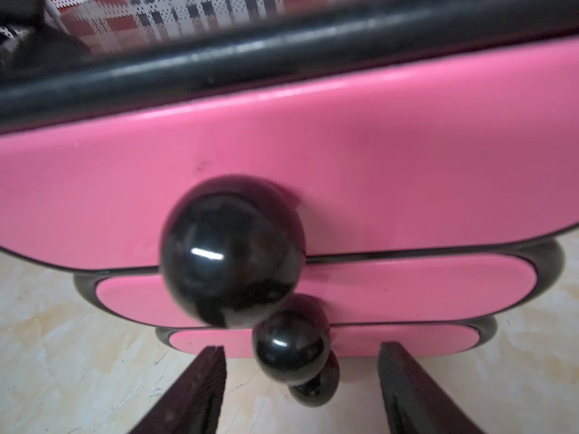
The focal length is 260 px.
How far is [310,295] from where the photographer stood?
0.104 m

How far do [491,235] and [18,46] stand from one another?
0.149 meters

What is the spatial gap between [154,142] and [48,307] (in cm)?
30.6

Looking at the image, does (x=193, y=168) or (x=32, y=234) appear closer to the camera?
(x=193, y=168)

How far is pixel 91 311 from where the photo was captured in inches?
9.81

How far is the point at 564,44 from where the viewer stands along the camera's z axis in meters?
0.042

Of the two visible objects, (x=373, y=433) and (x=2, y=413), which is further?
(x=2, y=413)

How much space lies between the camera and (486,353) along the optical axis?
16.5 cm

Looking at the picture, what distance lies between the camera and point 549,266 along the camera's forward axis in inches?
3.34

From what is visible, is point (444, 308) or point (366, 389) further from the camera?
point (366, 389)

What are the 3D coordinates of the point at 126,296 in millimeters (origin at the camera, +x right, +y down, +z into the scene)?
(-69, 31, 113)

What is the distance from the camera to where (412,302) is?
102 millimetres

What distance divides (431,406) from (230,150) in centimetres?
7.7

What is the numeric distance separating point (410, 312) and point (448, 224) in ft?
0.168

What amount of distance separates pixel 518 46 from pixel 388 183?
31mm

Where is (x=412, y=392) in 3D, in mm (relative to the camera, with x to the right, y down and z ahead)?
(35, 46, 72)

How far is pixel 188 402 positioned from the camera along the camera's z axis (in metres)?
0.071

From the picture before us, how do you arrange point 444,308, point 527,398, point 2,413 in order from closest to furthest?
point 444,308
point 527,398
point 2,413

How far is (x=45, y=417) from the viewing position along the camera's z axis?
19.9cm

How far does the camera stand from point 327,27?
46mm

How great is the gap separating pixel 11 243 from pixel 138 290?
0.041m

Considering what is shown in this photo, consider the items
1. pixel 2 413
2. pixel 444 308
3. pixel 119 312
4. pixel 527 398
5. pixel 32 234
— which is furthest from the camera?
pixel 2 413

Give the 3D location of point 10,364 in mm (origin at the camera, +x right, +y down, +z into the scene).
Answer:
(-239, 118, 232)
